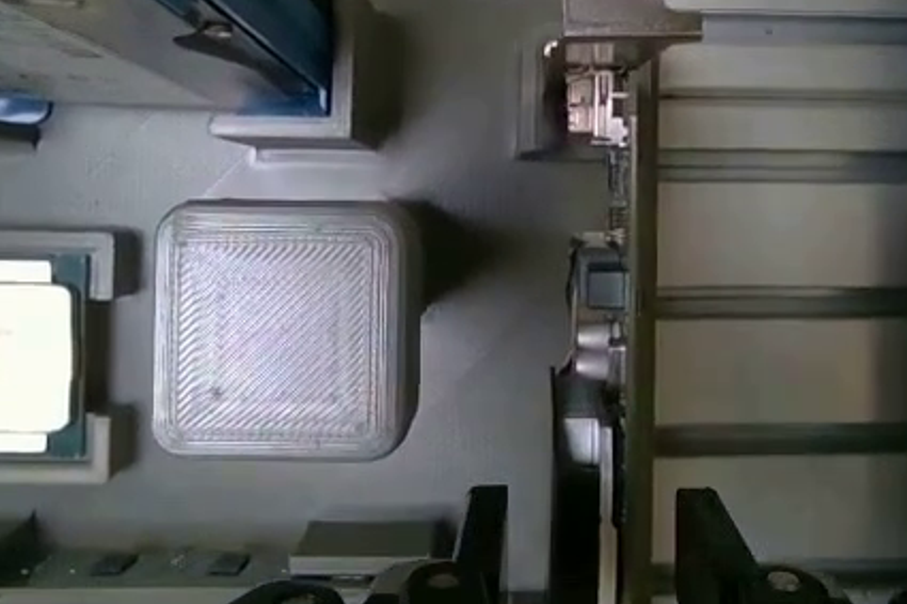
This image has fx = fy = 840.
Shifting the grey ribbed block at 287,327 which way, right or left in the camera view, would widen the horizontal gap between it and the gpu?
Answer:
left
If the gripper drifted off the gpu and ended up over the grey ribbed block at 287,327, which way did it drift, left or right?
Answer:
left
